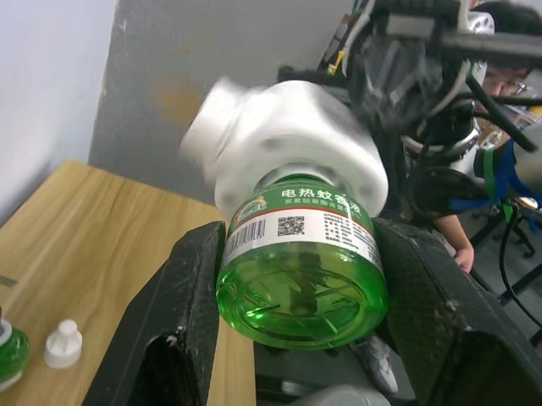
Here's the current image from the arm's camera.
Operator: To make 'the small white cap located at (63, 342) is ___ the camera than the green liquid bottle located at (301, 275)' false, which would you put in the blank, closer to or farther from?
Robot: closer to
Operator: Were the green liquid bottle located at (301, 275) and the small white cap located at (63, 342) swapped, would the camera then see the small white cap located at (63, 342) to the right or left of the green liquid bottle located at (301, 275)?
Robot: right
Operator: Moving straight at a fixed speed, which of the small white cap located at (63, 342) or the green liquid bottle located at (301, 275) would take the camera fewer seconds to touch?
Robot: the green liquid bottle
